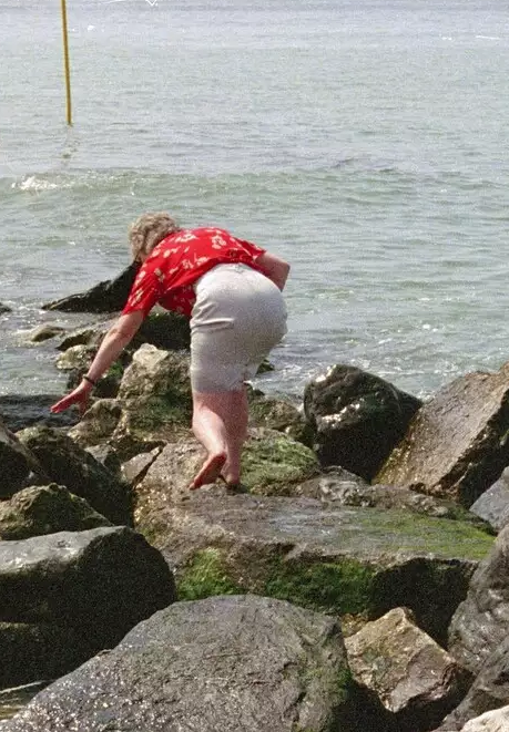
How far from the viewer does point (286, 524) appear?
320 inches

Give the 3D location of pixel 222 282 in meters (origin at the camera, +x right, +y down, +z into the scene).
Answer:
(-0.16, -0.40, 9.13)

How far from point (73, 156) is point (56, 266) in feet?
42.7

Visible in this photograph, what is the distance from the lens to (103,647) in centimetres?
767

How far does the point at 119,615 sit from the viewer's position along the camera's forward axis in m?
7.65

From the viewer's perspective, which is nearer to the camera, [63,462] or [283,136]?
[63,462]

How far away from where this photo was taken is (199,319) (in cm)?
919

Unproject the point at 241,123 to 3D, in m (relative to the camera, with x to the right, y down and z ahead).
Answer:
(-0.29, -5.29, 41.12)

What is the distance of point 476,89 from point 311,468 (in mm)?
46711

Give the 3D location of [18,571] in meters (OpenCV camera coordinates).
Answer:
(-0.95, 0.83, 7.53)

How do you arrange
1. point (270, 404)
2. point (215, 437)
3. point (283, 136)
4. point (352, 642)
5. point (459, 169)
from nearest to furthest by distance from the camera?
1. point (352, 642)
2. point (215, 437)
3. point (270, 404)
4. point (459, 169)
5. point (283, 136)

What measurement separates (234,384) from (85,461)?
2.74 feet

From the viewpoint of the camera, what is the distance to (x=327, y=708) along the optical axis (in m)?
6.01

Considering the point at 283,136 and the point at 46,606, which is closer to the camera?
the point at 46,606

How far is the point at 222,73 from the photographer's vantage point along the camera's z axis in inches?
2430

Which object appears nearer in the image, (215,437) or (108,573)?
(108,573)

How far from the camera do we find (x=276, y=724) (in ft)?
19.4

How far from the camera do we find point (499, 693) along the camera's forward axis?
567cm

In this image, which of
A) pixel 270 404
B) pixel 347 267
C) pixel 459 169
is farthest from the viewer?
pixel 459 169

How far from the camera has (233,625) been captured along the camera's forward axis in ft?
21.0

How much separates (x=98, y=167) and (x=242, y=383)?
22.5 meters

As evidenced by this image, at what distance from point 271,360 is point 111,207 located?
1132cm

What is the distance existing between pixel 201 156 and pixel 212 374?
81.1ft
